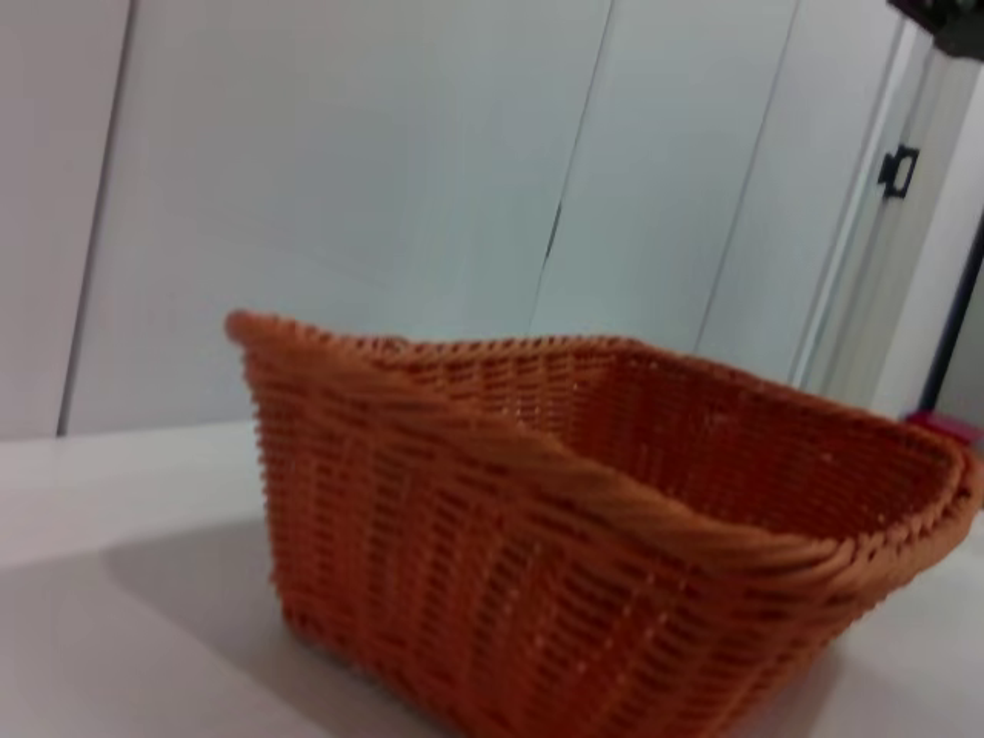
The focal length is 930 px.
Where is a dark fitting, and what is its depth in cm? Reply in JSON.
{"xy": [900, 166], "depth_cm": 245.7}
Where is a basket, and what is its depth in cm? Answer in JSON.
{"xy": [615, 525], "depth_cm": 21.0}
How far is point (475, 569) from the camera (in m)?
0.247
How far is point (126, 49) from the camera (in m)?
0.408
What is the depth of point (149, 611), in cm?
30.2
